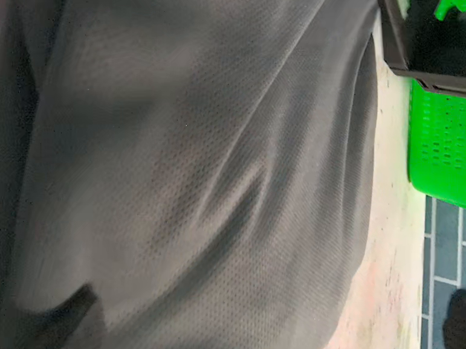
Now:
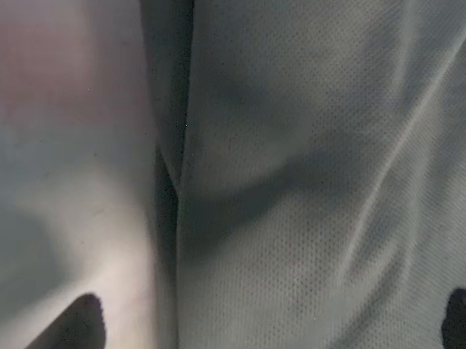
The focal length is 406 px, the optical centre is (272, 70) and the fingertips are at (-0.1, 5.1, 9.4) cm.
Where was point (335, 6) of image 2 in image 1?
out of view
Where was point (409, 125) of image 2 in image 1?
[279, 65]
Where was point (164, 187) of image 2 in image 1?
[14, 92]
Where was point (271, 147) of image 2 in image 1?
[161, 47]
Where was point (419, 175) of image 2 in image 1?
[279, 115]
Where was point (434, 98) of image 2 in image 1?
[297, 46]
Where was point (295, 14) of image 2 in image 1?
out of view
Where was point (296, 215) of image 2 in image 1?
[170, 133]
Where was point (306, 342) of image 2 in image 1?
[154, 277]
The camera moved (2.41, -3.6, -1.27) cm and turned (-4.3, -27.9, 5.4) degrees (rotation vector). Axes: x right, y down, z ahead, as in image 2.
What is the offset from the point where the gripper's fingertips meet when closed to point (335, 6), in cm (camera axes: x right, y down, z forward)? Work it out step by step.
In image 1: out of view, so can't triangulate
Depth ≈ 12.1 cm
Right of the camera = (x - centre x) × depth / focal length = (335 - 272) × 12.1 / 406 = 1.9 cm
Down from the camera = (y - centre y) × depth / focal length = (6 - 70) × 12.1 / 406 = -1.9 cm
From the fingertips = (right, down, depth) - fingertips = (1.9, -1.9, 12.1) - (-0.1, 5.1, 9.4) = (2.0, -7.0, 2.7) cm
Would the fingertips close on that exact spot? no
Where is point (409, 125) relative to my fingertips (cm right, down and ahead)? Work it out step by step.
In image 1: (279, 65)
Lens distortion: small
Without the rotation = (279, 65) rotated by (4.3, 27.9, -5.4) degrees = (494, 20)
Parallax in y = 20 - 125 = -105 px
Pixels from centre = 20 - 70 = -50 px
Depth = (focal length × move down - pixels from centre × move ahead) / parallax = (406 × (-3.6) - (-50) × (-1.27)) / (-105) = (-1461.6 - 63.5) / (-105) = -1525.1 / (-105) = 14.5 cm
Right of the camera ≈ 4.9 cm
Down from the camera ≈ 1.8 cm
From the fingertips = (right, down, depth) - fingertips = (4.9, 1.8, 14.5) - (-0.1, 5.1, 9.4) = (5.0, -3.3, 5.1) cm
Would the fingertips close on that exact spot? no
